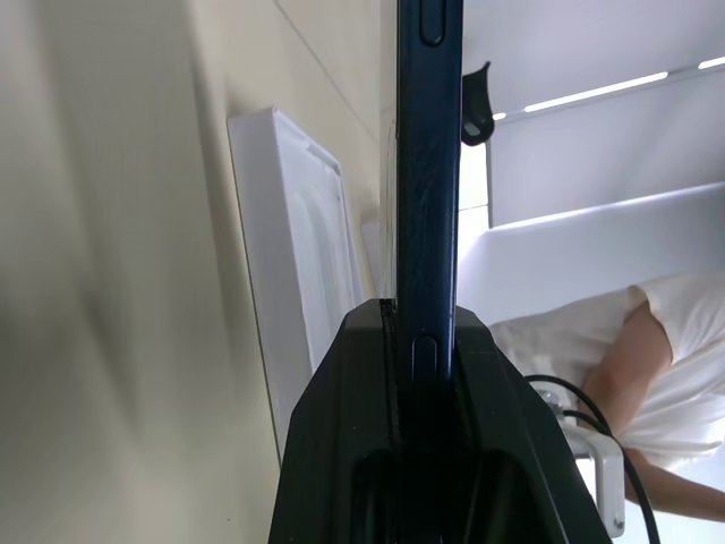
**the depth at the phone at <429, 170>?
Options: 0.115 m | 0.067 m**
0.067 m

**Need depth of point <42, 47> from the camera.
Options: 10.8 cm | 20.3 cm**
10.8 cm

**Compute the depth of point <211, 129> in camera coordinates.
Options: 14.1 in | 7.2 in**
7.2 in

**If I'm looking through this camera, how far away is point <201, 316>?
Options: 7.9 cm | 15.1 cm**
15.1 cm

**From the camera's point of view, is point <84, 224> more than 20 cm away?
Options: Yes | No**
No

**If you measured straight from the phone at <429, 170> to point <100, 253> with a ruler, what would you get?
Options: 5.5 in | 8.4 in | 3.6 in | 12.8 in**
3.6 in

